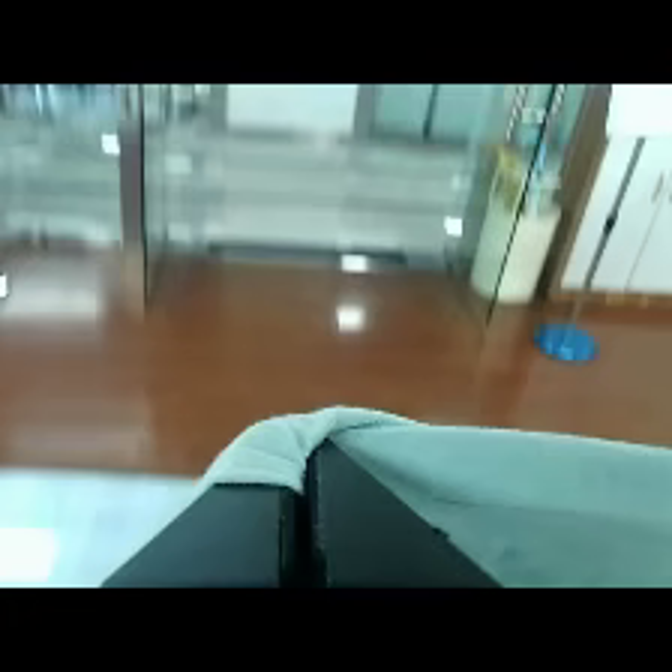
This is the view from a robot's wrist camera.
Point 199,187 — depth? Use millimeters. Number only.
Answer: 1550
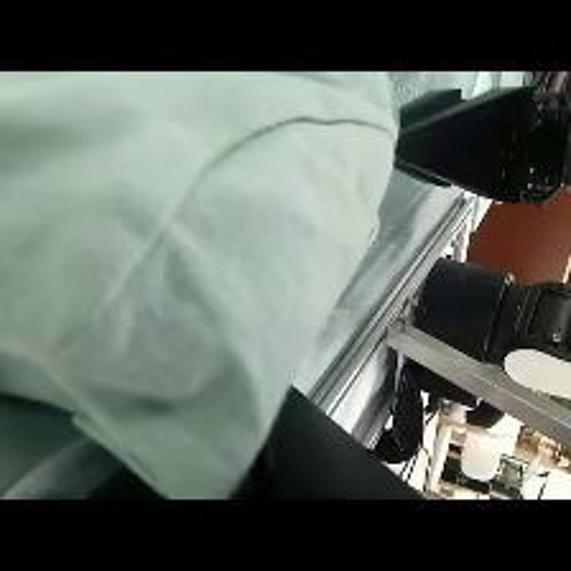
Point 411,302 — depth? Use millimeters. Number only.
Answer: 578
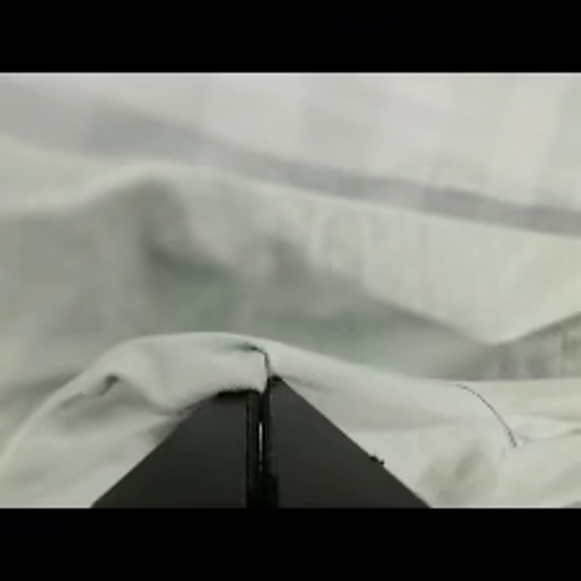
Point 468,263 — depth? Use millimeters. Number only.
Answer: 311
